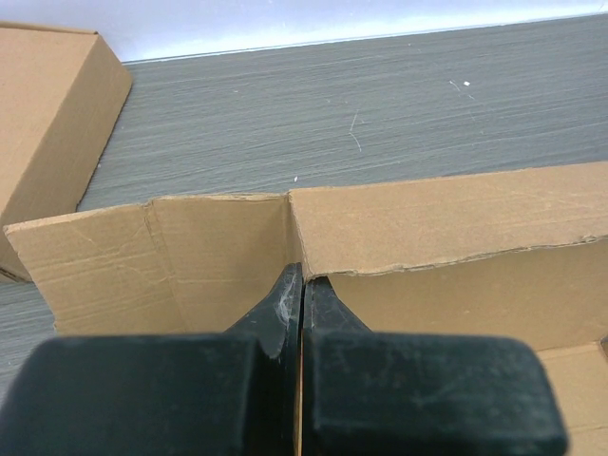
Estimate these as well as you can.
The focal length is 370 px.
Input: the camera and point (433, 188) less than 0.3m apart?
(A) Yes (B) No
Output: A
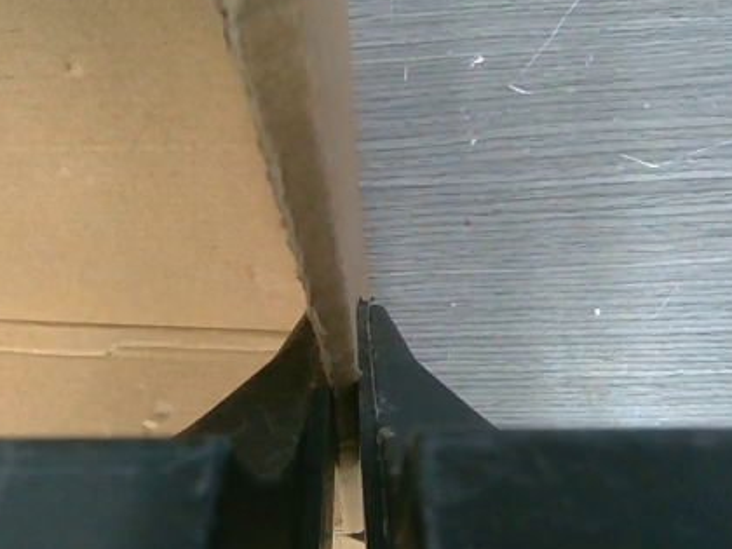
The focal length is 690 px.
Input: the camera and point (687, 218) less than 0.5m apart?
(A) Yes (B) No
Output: A
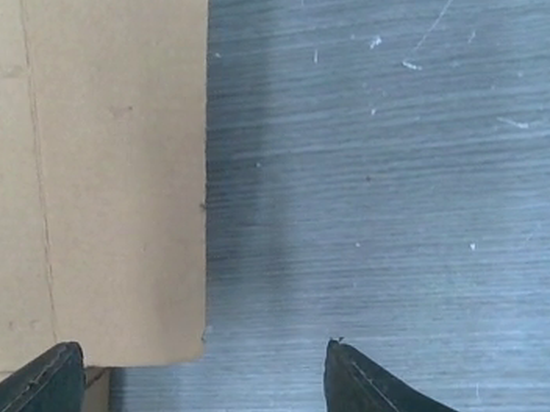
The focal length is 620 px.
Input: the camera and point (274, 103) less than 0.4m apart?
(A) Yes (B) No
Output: A
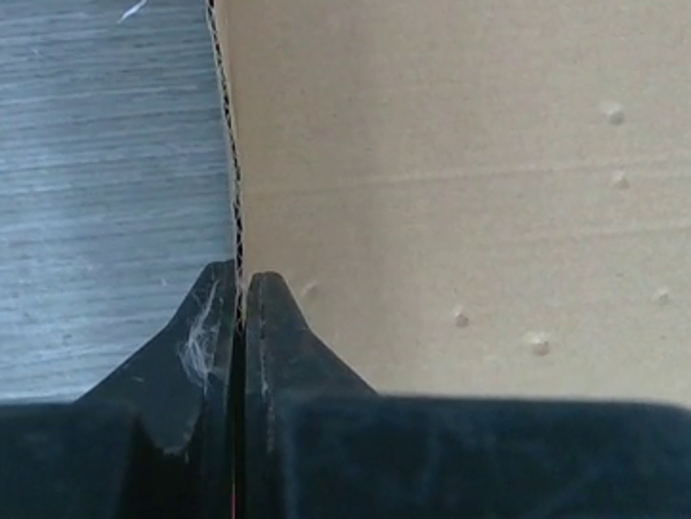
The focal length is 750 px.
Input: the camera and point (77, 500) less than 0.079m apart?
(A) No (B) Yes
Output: B
